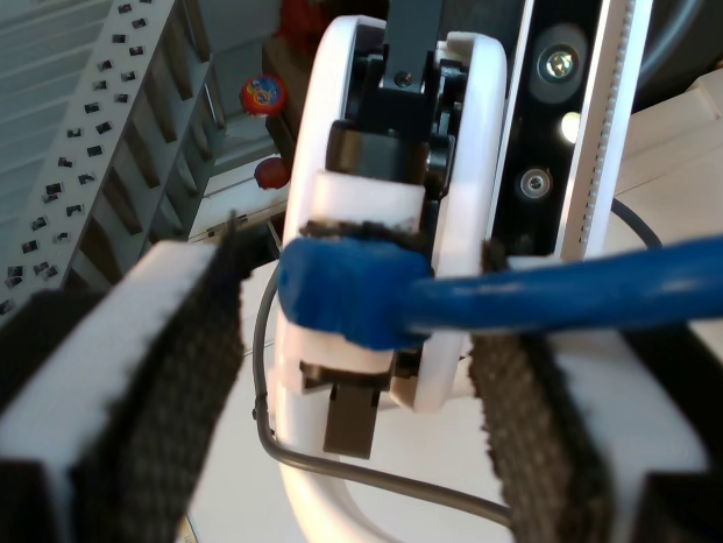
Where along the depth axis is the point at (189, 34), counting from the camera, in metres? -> 2.90 metres
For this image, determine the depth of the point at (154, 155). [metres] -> 2.83 metres
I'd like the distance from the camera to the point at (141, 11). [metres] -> 2.54 metres
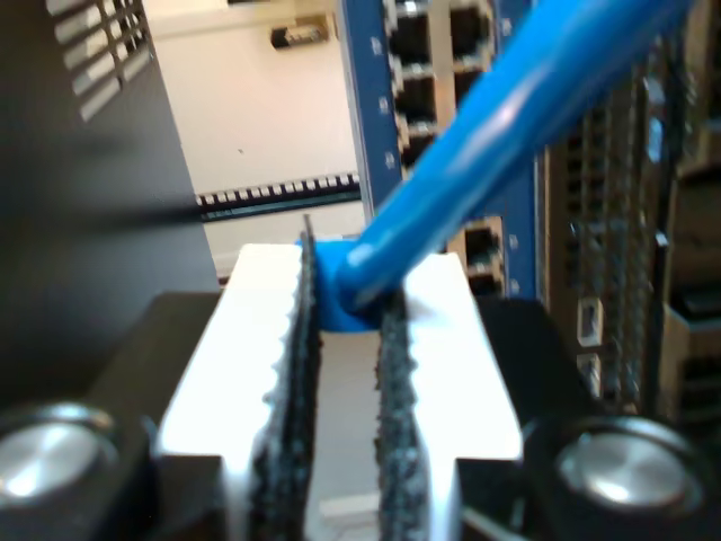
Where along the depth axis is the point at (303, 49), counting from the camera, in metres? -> 2.18 metres
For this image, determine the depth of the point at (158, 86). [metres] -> 0.54 metres
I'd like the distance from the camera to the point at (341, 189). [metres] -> 0.81 metres
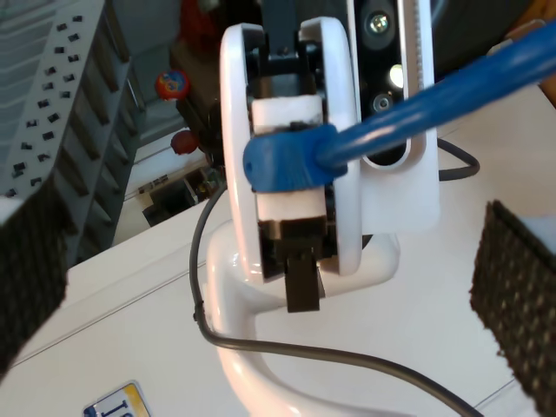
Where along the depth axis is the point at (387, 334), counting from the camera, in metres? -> 1.23 metres
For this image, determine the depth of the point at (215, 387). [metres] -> 1.08 metres
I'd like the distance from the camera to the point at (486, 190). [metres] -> 1.54 metres
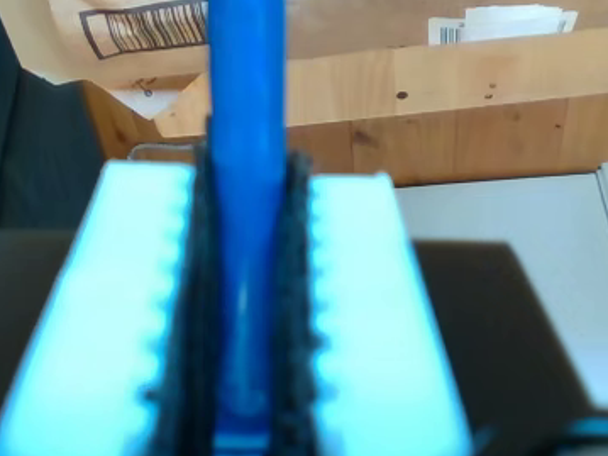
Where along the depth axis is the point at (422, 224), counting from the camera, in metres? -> 1.91 metres
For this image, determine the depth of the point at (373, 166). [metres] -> 1.95 metres
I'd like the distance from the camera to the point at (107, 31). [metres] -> 0.55 metres
